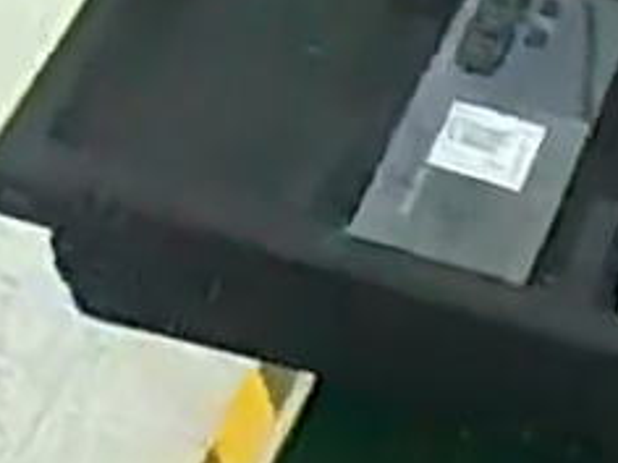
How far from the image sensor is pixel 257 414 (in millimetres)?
1679

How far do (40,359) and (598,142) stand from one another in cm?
102.6

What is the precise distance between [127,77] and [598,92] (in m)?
0.201

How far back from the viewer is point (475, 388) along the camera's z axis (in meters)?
0.733

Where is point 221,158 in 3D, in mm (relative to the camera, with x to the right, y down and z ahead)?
(-36, -30, 766)

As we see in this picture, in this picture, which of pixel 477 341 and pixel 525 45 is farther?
pixel 525 45

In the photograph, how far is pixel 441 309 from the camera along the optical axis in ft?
2.356

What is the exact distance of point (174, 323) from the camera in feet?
2.550

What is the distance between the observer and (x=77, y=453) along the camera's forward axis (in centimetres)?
168.7

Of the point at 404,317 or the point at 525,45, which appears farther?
the point at 525,45

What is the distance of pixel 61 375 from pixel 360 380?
3.286 feet

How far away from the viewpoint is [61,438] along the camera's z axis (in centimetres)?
169.6

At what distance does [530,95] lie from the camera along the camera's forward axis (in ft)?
2.624

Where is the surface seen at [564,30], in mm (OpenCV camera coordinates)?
(112, -89, 814)

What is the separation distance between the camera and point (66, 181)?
74.8 cm

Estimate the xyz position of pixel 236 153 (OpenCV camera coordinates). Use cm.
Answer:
(-2.9, -3.2, 76.8)

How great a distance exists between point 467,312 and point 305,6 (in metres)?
0.188

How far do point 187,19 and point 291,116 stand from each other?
0.225 ft

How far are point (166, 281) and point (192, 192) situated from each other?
0.121ft

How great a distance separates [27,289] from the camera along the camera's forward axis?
177.7cm
